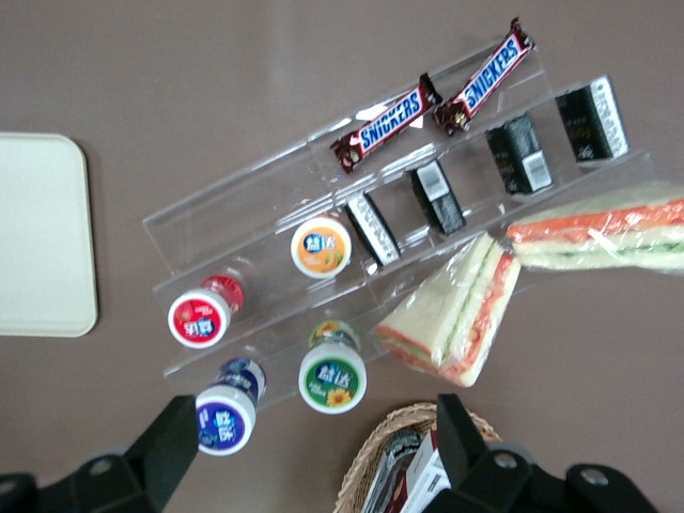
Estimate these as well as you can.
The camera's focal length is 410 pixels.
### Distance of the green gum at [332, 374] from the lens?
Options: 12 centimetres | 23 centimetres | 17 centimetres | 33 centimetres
33 centimetres

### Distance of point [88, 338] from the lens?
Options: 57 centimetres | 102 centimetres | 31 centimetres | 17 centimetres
57 centimetres

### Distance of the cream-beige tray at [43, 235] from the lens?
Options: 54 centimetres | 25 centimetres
54 centimetres

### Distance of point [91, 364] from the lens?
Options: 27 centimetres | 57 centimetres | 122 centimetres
57 centimetres

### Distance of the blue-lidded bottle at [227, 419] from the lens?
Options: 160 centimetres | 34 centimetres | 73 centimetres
34 centimetres

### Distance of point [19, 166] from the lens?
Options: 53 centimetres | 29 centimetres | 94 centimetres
53 centimetres

